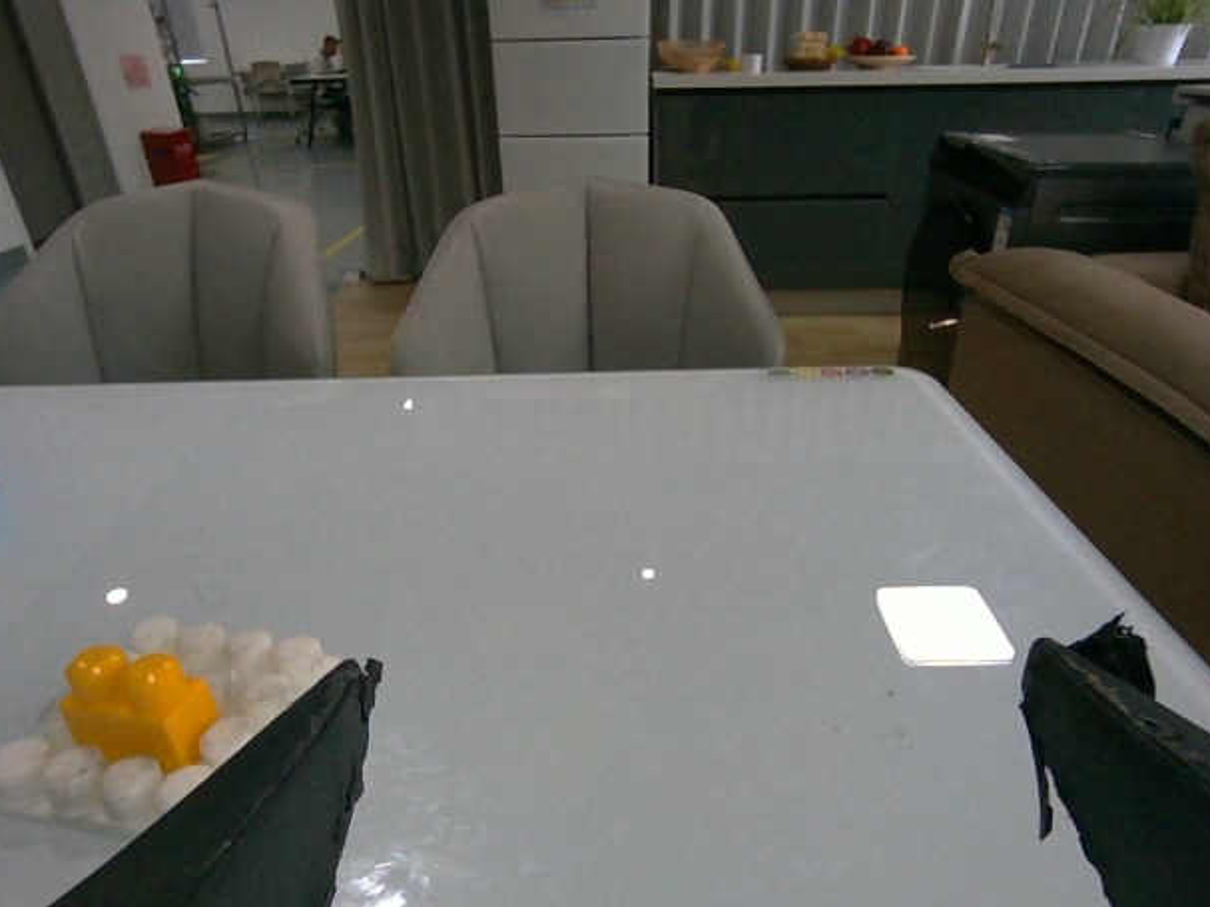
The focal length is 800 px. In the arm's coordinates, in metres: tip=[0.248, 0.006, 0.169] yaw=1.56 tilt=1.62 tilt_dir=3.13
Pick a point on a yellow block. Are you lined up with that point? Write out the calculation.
Yellow block: pixel (126, 708)
Spot straight below the gripper: below the picture
Gap right in the picture ≈ -0.246 m
Gap up in the picture ≈ 0.211 m
Picture right, in the arm's axes = (cos(yaw), sin(yaw)) = (cos(1.56), sin(1.56)) = (0.011, 1.000)
Picture up, in the arm's axes = (-sin(yaw), cos(yaw)) = (-1.000, 0.011)
Move = gap right × picture right + gap up × picture up = -0.246 × (0.011, 1.000) + 0.211 × (-1.000, 0.011) = (-0.214, -0.244) m
New position = tip + move = (0.248, 0.006) + (-0.214, -0.244) = (0.034, -0.238) m
Distance to move = √((-0.214)² + (-0.244)²) = 0.325 m
Lined up (within 0.02 m)? 0.325 ≥ 0.02, so no
